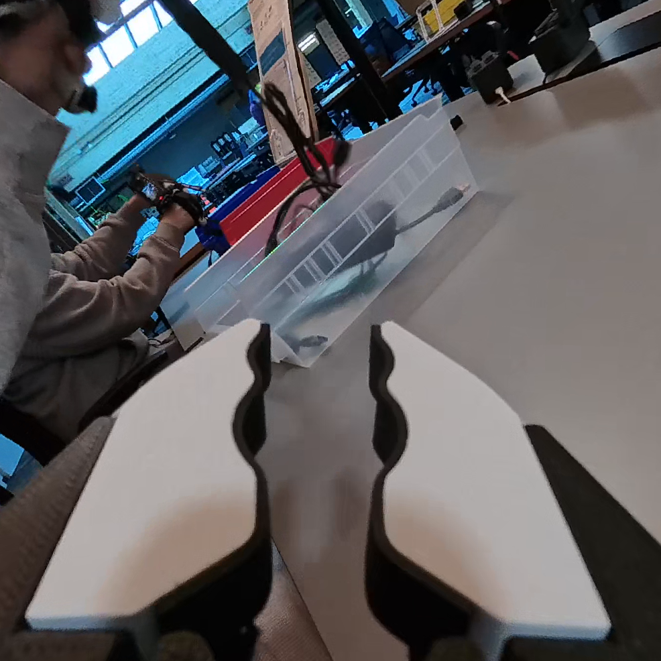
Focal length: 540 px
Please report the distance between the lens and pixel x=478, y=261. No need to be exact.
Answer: 18 in
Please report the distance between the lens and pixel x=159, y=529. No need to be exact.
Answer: 3 in
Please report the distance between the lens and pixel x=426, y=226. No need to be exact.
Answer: 22 in
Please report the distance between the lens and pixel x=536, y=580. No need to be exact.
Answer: 3 in
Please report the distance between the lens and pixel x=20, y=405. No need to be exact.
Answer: 44 in
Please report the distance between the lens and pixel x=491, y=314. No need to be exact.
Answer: 14 in
